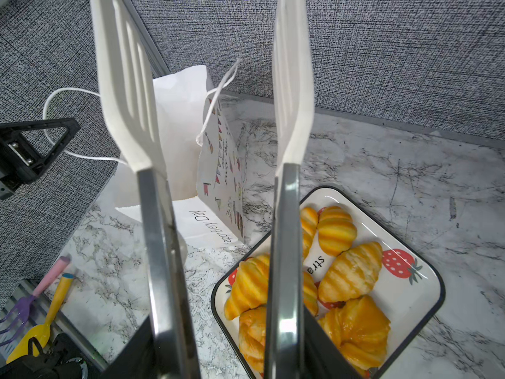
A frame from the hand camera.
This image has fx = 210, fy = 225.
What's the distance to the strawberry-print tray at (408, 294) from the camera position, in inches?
Approx. 14.5 in
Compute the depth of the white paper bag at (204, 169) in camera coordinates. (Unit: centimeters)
Approx. 26.5 cm
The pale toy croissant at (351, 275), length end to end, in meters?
Approx. 0.117 m
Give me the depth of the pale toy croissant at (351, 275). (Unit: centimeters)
Approx. 36.2 cm
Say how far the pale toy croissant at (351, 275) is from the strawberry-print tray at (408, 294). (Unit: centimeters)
Approx. 10.7 cm
